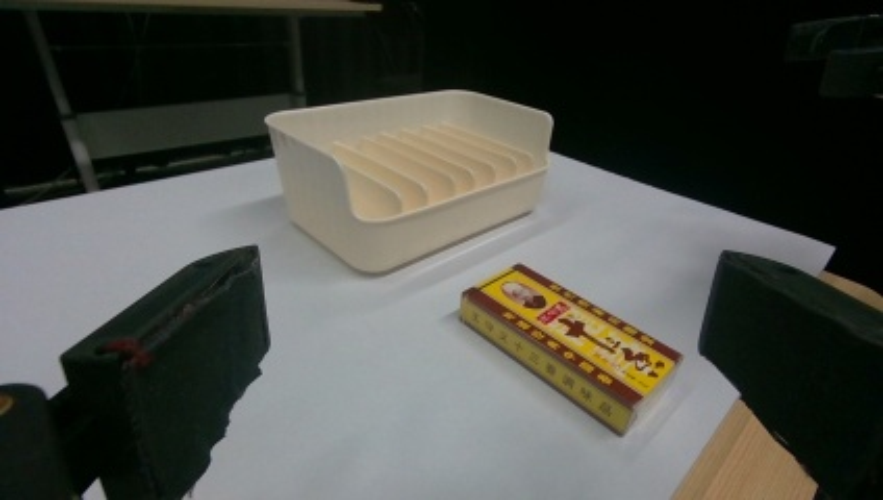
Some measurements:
### Which side of the frame should the arm head for if it wants to avoid the box at (590, 353): left or right?
Left

### Which should you avoid if you want the smaller object, the cream plastic tray at (413, 169) or the box at (590, 353)?
The cream plastic tray

### When the box at (590, 353) is dragged toward the photo's centre, which side of it leads, left or right?
Left

